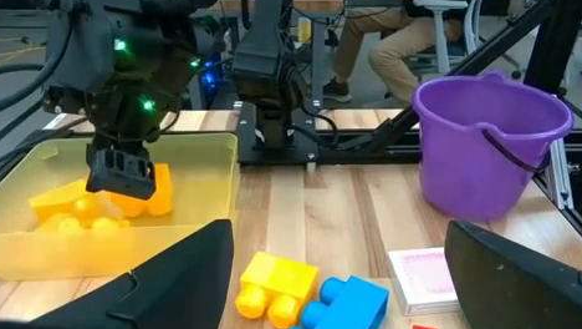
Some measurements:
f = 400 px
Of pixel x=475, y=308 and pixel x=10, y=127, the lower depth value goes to pixel x=475, y=308.
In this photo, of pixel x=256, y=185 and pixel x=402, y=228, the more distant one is pixel x=256, y=185.
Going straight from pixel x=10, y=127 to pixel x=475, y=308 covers 118.5 inches.
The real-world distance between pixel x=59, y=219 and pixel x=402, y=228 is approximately 15.1 inches.
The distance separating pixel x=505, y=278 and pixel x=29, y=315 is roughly 16.9 inches.
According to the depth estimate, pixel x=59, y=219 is 17.4 inches from the camera.
